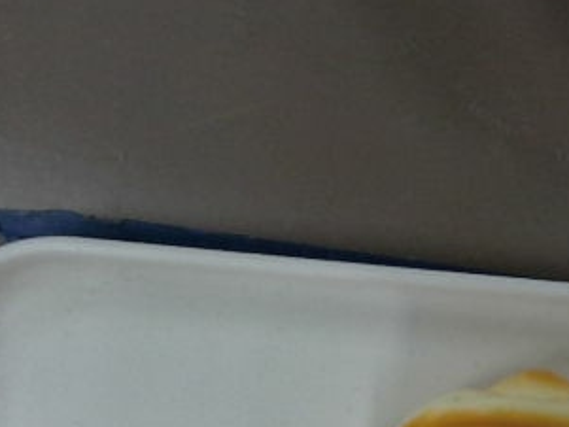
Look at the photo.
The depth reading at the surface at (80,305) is 19cm.
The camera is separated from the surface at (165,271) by 19cm.
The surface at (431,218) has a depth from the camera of 19cm.
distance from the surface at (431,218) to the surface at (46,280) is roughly 8cm
